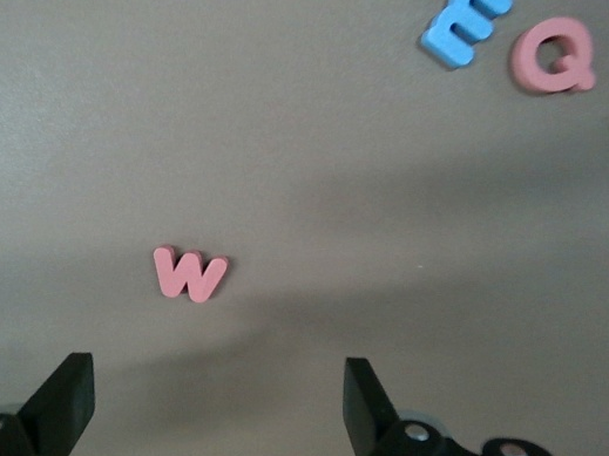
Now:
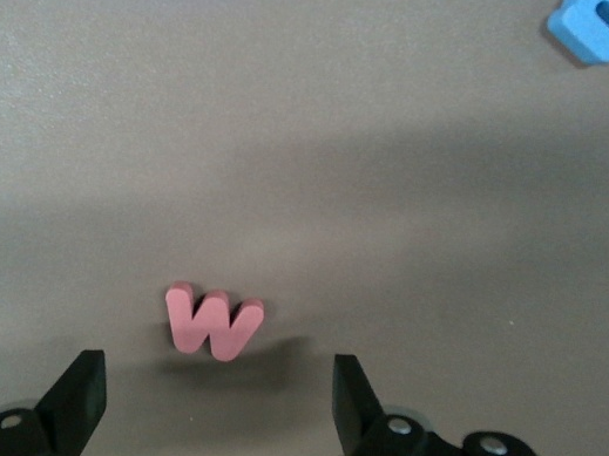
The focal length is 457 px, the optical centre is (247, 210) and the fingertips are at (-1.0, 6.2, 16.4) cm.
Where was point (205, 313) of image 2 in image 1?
[184, 266]
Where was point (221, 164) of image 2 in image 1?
[191, 155]
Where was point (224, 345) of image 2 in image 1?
[198, 289]
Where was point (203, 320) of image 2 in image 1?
[182, 271]
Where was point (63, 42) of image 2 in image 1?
[74, 73]
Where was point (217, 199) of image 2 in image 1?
[189, 181]
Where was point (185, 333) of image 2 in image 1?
[169, 281]
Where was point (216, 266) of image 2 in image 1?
[191, 231]
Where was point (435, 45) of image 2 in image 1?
[342, 59]
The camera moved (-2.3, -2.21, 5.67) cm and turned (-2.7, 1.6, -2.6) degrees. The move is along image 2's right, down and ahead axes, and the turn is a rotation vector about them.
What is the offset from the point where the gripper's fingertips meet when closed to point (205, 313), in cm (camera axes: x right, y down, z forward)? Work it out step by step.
Same point in image 1: (184, 266)
Lens distortion: small
With the camera's turn undone = (184, 266) rotated by (2.7, -1.6, 2.6) degrees = (169, 241)
Disparity in y = 241 - 313 = -72 px
Pixels from centre = 241 - 210 = 31 px
Depth = (focal length * move down - pixels from centre * move ahead) / disparity = (457 * (-2.21) - 31 * 5.67) / (-72) = (-1009.97 - 175.77) / (-72) = -1185.74 / (-72) = 16.5 cm
Right of the camera = (x - centre x) * depth / focal length = (205 - 247) * 16.5 / 457 = -1.5 cm
Down from the camera = (y - centre y) * depth / focal length = (313 - 210) * 16.5 / 457 = 3.7 cm
Offset = (right, down, depth) - fingertips = (-1.5, 3.7, 16.5) - (-1.0, 6.2, 16.4) = (-0.5, -2.5, 0.1) cm
Is that point where the fingertips would close? no
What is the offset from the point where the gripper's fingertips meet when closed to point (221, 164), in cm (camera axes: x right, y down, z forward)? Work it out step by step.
Same point in image 1: (191, 155)
Lens distortion: small
With the camera's turn undone = (191, 155) rotated by (2.7, -1.6, 2.6) degrees = (181, 130)
Disparity in x = 181 - 221 = -40 px
Pixels from centre = 181 - 247 = -66 px
Depth = (focal length * move right - pixels from centre * move ahead) / disparity = (457 * (-2.3) - (-66) * 5.67) / (-40) = (-1051.1 - (-374.22)) / (-40) = -676.88 / (-40) = 16.9 cm
Right of the camera = (x - centre x) * depth / focal length = (221 - 247) * 16.9 / 457 = -1.0 cm
Down from the camera = (y - centre y) * depth / focal length = (164 - 210) * 16.9 / 457 = -1.7 cm
Offset = (right, down, depth) - fingertips = (-1.0, -1.7, 16.9) - (-1.0, 6.2, 16.4) = (0.0, -7.9, 0.5) cm
Is that point where the fingertips would close? no
